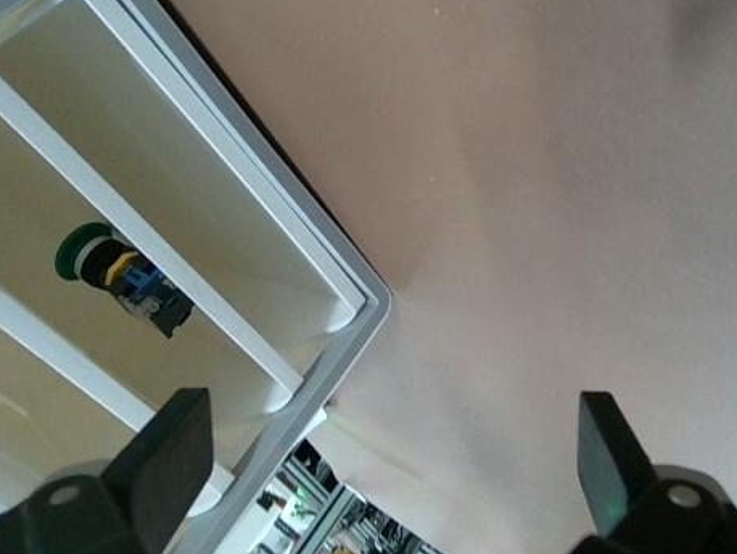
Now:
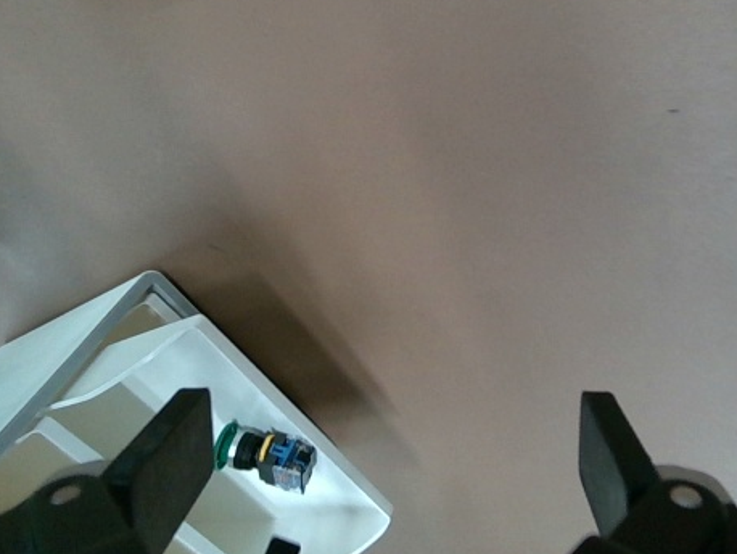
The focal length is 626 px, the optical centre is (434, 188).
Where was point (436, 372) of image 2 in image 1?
[584, 240]
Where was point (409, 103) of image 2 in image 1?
out of view
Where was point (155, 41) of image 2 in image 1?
out of view
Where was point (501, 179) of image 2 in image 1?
out of view
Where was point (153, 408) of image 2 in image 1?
[73, 179]
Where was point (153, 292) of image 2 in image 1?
out of view
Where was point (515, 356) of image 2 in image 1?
out of view
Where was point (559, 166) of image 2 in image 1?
out of view
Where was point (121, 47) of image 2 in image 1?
out of view
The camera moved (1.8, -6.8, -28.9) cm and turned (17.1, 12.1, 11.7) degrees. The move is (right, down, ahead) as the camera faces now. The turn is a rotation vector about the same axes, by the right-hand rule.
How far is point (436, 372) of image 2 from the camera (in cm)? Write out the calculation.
Same point in image 1: (584, 240)
Lens distortion: small
With the camera's turn undone = (584, 240) rotated by (-17.1, -12.1, -11.7) degrees = (481, 413)
Shift in x = 481 - 436 = 45 px
Pixels from centre = 481 - 434 = 47 px
Depth = (focal length * move right - pixels from centre * move ahead) / shift = (626 * 1.8 - 47 * (-28.9)) / 45 = (1126.8 - (-1358.3)) / 45 = 2485.1 / 45 = 55.2 cm
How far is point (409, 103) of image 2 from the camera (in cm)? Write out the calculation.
Same point in image 1: out of view, so can't triangulate
Depth by eye ≈ 39.8 cm
